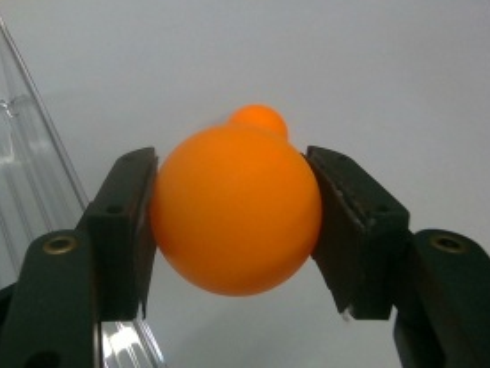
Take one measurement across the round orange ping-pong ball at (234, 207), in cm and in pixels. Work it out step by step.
Physical size ≈ 3.4 cm
Edge pixels: (195, 134), (275, 284)
Size in the image = √((275 − 195)² + (284 − 134)²) = 170 px
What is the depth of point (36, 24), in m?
0.30
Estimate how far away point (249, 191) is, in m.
0.07
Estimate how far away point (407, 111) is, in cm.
31.4
